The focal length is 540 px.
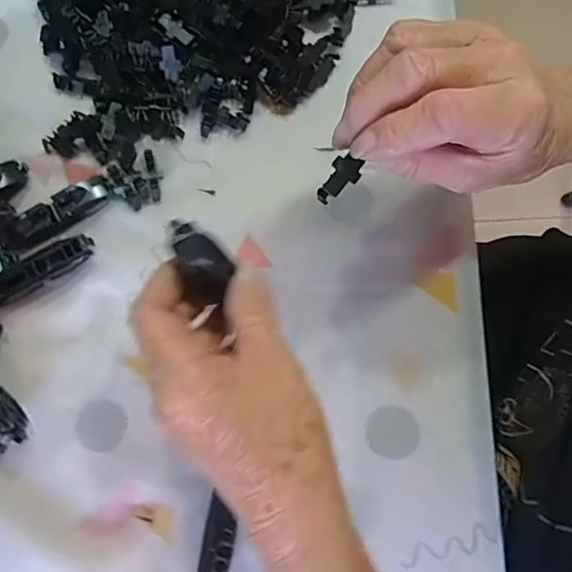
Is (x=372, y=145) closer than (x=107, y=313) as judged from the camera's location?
Yes

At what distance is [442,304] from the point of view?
13.63 inches

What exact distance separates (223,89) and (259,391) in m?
0.223

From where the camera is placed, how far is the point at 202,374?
230mm

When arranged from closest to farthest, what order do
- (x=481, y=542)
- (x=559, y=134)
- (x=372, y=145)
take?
(x=372, y=145) → (x=559, y=134) → (x=481, y=542)

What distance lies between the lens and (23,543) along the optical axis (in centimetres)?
33.2

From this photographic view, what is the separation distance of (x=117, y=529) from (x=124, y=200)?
20.4 cm

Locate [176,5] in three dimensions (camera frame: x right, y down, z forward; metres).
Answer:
(-0.074, -0.190, 0.350)

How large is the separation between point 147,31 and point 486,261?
31.4cm

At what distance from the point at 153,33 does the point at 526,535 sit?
40.7cm

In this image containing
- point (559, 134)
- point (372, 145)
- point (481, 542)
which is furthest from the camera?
point (481, 542)

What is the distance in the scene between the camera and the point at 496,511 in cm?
33.8

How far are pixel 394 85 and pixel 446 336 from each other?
18.2 centimetres

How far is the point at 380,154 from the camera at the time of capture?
22.9 cm

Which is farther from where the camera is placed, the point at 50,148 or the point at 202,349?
the point at 50,148

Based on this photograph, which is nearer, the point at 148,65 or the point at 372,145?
the point at 372,145

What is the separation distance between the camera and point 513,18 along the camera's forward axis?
1.093 metres

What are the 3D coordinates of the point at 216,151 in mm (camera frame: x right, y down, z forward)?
(-48, -93, 361)

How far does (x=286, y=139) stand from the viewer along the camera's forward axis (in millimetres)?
361

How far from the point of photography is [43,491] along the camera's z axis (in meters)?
0.337

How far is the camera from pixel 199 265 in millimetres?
258

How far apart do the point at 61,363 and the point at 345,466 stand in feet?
0.624

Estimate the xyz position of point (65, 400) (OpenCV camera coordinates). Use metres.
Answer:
(-0.141, 0.072, 0.347)
